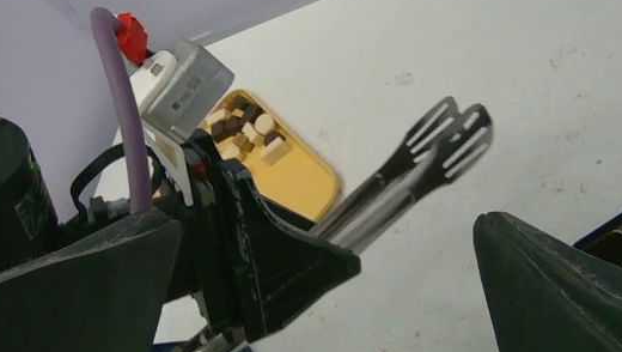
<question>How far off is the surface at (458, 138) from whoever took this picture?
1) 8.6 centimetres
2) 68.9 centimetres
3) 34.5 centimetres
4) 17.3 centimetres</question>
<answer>3) 34.5 centimetres</answer>
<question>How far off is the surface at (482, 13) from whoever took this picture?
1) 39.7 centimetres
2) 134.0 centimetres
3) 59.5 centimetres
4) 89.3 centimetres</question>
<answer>3) 59.5 centimetres</answer>
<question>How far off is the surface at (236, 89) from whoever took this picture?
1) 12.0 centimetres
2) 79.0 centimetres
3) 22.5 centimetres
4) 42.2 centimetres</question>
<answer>2) 79.0 centimetres</answer>
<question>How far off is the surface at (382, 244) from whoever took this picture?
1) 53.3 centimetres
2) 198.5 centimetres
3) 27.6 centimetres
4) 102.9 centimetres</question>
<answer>1) 53.3 centimetres</answer>
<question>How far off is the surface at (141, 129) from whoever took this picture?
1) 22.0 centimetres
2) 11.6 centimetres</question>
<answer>1) 22.0 centimetres</answer>
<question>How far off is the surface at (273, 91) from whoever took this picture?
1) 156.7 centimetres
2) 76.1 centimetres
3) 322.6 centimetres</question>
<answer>2) 76.1 centimetres</answer>
